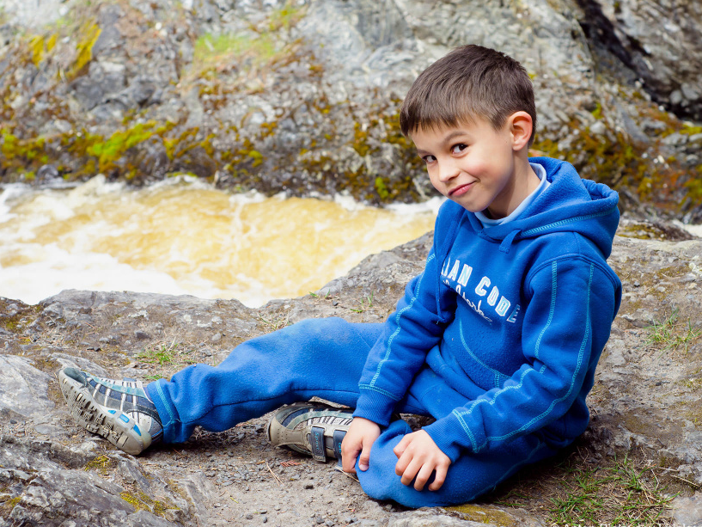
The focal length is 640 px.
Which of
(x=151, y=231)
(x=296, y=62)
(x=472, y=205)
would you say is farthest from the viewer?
(x=296, y=62)

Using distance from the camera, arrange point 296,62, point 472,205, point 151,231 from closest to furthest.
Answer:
1. point 472,205
2. point 151,231
3. point 296,62

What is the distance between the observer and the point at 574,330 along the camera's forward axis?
1.95 metres

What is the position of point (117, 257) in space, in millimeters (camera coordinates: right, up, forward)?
(-2121, 55, 5721)

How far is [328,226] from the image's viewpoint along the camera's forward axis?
618 centimetres

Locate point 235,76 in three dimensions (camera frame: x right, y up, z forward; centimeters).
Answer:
(-131, 212, 719)

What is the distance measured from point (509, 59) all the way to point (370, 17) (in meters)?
5.57

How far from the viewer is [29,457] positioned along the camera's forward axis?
196cm

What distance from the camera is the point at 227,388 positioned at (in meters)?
2.54

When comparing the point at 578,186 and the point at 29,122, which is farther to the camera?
the point at 29,122

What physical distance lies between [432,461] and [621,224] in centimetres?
388

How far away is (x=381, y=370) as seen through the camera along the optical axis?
7.90 ft

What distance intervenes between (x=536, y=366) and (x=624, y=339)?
57.7 inches

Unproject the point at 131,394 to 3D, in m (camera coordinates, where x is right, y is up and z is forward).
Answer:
(-0.86, -0.51, 2.49)

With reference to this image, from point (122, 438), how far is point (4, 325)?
5.38ft

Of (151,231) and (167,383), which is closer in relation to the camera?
(167,383)

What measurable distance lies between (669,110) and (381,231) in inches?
146

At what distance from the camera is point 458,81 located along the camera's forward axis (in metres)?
2.13

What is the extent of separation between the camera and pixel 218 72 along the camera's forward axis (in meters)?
7.25

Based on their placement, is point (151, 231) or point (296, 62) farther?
point (296, 62)

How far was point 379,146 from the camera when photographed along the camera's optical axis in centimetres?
665

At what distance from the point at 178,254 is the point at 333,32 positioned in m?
3.32

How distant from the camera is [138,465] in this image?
2240 millimetres
